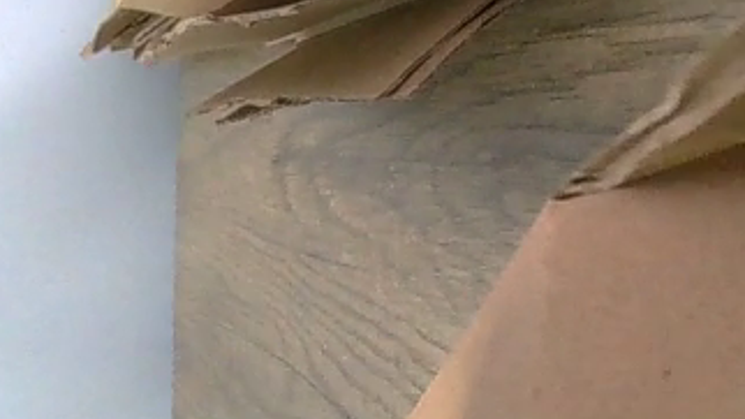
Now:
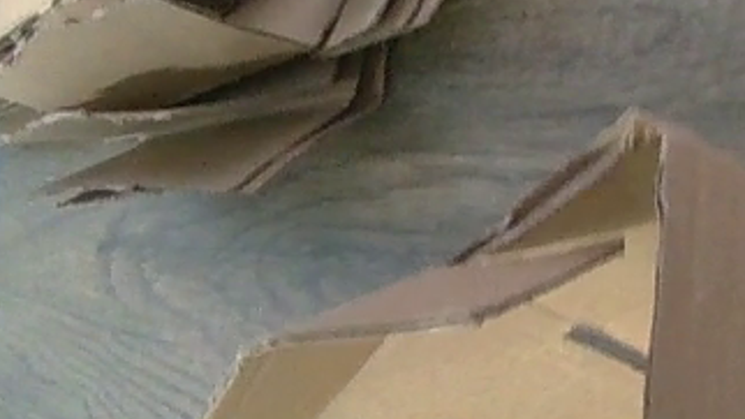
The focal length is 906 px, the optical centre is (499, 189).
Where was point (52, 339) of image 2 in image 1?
[242, 258]
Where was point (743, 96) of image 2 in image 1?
out of view
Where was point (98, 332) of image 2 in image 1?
[282, 252]
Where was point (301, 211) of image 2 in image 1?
[476, 111]
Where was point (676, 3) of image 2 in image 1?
out of view
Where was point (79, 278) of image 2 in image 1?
[260, 195]
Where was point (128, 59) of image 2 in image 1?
out of view
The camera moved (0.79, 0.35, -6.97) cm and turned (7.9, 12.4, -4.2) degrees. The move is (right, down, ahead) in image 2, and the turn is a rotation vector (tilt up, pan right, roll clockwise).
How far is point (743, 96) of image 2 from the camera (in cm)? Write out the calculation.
Match in image 1: out of view, so can't triangulate
Estimated depth ≈ 22.2 cm
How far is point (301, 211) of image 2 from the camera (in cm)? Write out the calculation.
Match in image 1: (476, 111)
Lens distortion: small
Corrected for the turn = (476, 111) rotated by (-7.9, -12.4, 4.2) degrees = (277, 227)
Disparity in x = 277 - 301 = -24 px
Pixels from centre = 277 - 499 = -222 px
Depth = (focal length × move right - pixels from centre × move ahead) / disparity = (906 × 0.79 - (-222) × (-6.97)) / (-24) = (715.74 - 1547.34) / (-24) = -831.6 / (-24) = 34.6 cm
